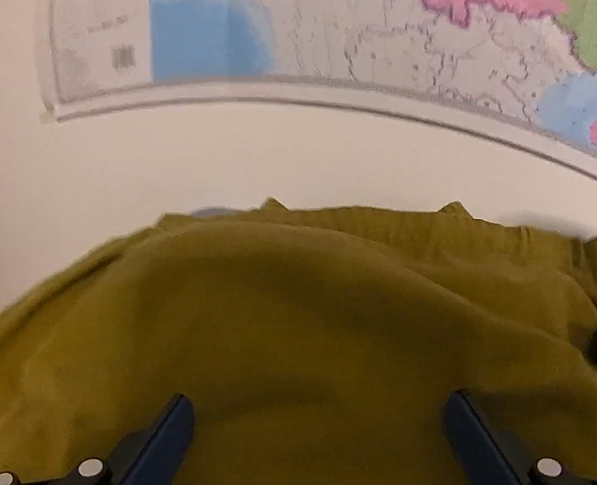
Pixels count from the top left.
* **the spot at pixel [430, 116] z-depth:** 0.220 metres
* **white wall pixel:** [203, 151]
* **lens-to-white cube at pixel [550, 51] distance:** not in the image
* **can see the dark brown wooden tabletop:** no
